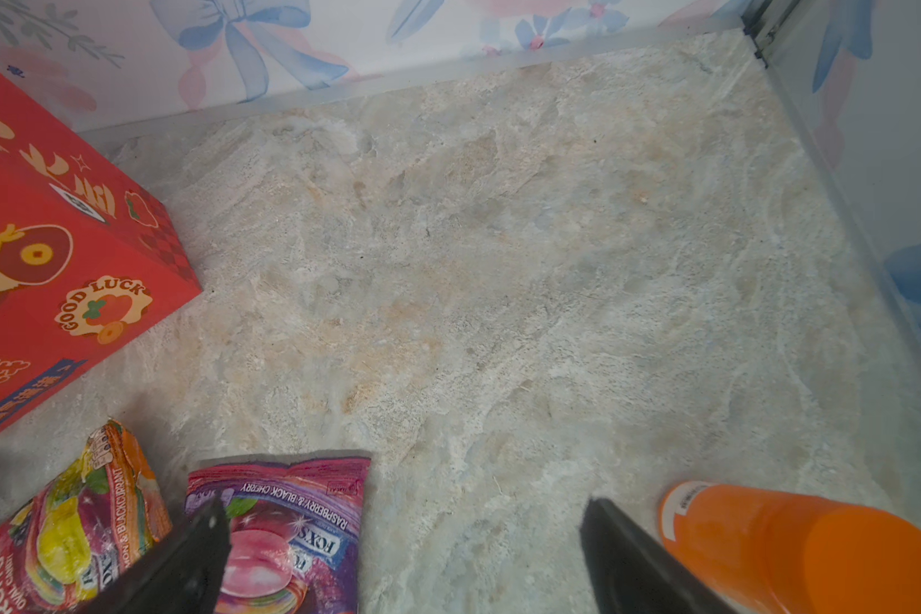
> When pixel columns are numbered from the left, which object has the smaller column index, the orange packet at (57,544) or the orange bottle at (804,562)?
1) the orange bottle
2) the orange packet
2
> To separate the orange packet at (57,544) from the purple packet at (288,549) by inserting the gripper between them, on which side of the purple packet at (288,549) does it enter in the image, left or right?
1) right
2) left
2
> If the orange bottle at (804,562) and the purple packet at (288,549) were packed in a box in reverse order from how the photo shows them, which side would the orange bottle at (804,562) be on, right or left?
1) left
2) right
1
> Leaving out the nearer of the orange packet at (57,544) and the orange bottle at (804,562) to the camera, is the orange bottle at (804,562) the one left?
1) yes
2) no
2
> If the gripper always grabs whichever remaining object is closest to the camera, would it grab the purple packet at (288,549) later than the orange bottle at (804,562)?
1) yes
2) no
1
